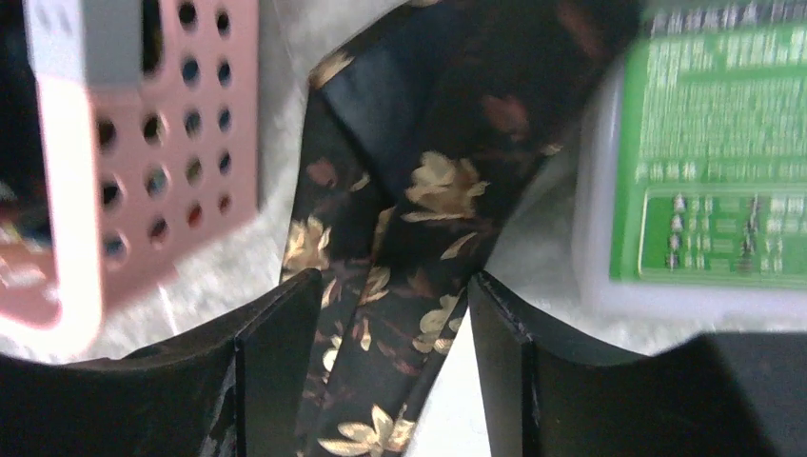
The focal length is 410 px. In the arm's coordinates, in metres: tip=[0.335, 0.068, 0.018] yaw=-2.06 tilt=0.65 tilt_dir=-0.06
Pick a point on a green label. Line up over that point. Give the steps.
Green label: at (710, 214)
Spot straight below the gripper: (396, 276)
Offset right in the image ≈ 0.083 m
Offset up in the image ≈ 0.037 m
Image right, in the arm's axes = (cos(yaw), sin(yaw)) = (cos(-2.06), sin(-2.06)) = (-0.470, -0.883)
Image up, in the arm's axes = (-sin(yaw), cos(yaw)) = (0.883, -0.470)
Move = offset right × image right + offset up × image up = 0.083 × (-0.470, -0.883) + 0.037 × (0.883, -0.470) = (-0.006, -0.091) m
Goal = tip + move = (0.335, 0.068) + (-0.006, -0.091) = (0.329, -0.023) m
Length of the move = √((-0.006)² + (-0.091)²) = 0.091 m
Lined up to begin with (within 0.02 m)? 0.091 ≥ 0.02, so no
